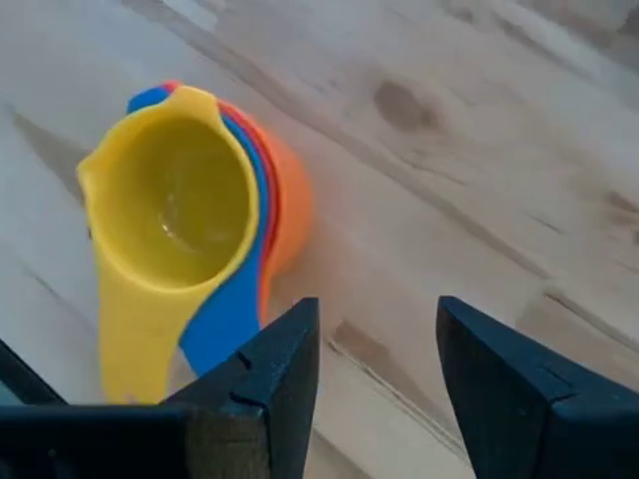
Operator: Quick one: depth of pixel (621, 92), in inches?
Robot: Its depth is about 6.9 in.
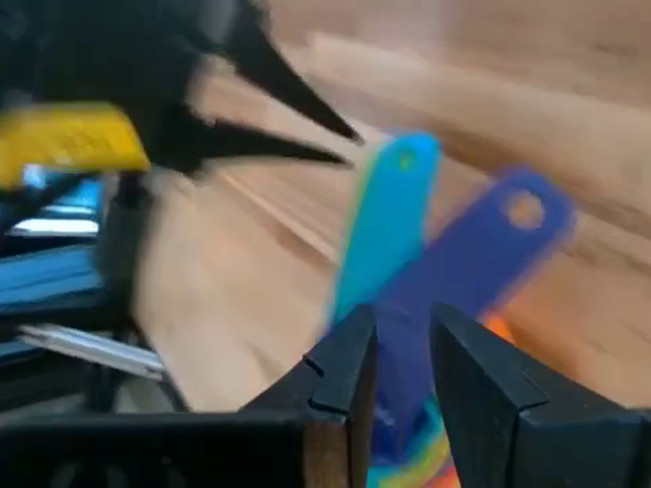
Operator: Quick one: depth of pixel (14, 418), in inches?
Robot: Its depth is about 95.4 in.
